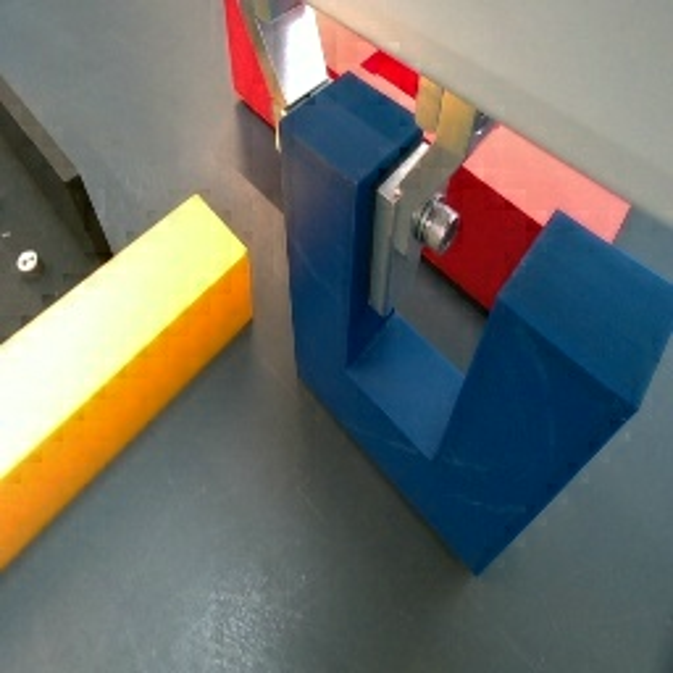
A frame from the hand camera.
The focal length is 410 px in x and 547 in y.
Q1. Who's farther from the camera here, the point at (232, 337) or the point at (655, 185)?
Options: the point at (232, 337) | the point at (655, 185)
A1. the point at (232, 337)

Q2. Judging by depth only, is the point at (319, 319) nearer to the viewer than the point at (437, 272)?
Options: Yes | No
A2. Yes

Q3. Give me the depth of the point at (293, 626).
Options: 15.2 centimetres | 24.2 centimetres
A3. 15.2 centimetres

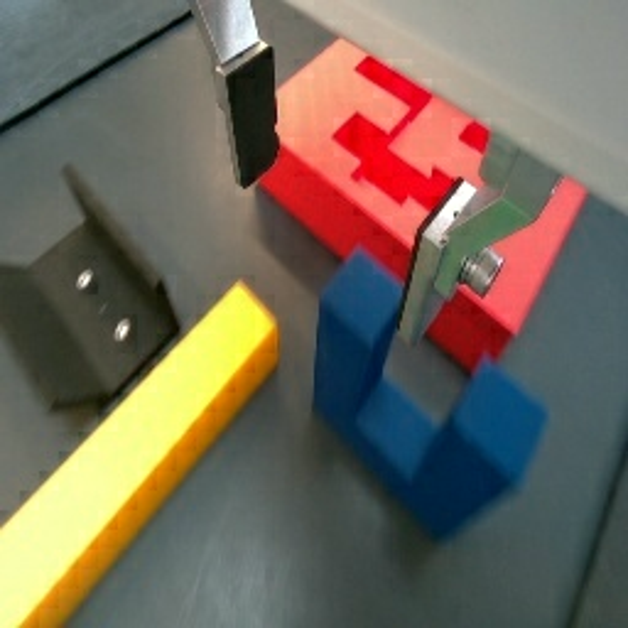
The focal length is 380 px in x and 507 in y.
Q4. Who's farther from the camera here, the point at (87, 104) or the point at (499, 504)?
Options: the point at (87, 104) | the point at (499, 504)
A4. the point at (87, 104)

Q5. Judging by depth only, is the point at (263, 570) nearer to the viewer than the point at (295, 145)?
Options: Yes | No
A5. Yes

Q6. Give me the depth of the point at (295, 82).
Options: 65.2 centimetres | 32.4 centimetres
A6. 32.4 centimetres

